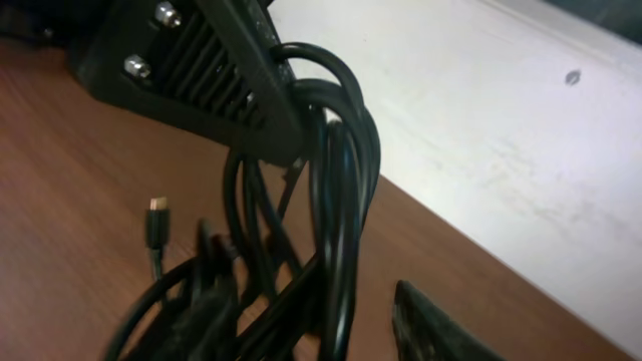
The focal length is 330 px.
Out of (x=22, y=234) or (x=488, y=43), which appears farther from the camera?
(x=488, y=43)

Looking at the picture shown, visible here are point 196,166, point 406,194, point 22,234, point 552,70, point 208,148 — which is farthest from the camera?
point 406,194

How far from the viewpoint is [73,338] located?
34.2 cm

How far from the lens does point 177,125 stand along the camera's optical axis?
0.115 meters

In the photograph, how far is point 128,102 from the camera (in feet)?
0.367

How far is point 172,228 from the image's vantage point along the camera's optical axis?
467 mm

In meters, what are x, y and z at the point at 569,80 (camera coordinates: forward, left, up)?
(0.462, -0.359, 0.141)

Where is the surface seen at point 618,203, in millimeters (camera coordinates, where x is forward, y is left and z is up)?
(493, -458, -37)

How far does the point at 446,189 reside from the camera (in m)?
0.641

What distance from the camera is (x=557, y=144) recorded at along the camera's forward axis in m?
0.505

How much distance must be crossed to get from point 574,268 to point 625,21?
0.396 m

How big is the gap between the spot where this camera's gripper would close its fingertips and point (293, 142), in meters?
0.051

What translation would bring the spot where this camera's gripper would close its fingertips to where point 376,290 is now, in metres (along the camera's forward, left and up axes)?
(0.411, -0.091, -0.139)

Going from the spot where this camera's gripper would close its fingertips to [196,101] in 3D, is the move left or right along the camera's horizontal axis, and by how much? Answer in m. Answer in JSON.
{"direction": "left", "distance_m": 0.043}

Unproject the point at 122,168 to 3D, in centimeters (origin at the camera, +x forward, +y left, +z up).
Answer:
(51.1, 30.9, 1.6)

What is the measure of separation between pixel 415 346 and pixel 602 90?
1.805 ft

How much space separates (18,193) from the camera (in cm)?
43.1

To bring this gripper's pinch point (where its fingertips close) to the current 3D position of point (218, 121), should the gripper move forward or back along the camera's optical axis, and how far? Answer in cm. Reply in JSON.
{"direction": "forward", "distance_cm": 1.9}

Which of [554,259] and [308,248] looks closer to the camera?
[308,248]

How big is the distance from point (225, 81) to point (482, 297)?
1.979 feet

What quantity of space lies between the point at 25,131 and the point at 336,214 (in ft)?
2.015

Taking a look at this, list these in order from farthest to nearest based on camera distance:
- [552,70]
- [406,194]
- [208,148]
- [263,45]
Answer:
[406,194], [208,148], [552,70], [263,45]

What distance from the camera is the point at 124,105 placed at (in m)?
0.112

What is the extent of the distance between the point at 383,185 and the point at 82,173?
533 millimetres

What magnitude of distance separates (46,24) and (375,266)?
509 mm

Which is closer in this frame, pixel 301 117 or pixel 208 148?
pixel 301 117

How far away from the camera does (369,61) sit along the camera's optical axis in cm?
61.6
